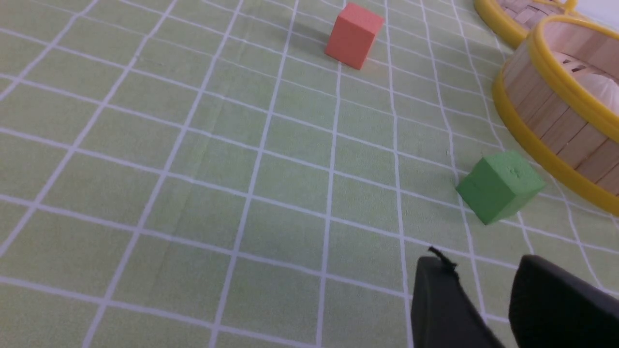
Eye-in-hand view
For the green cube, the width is 5.0 centimetres.
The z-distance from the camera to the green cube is 28.4 centimetres.
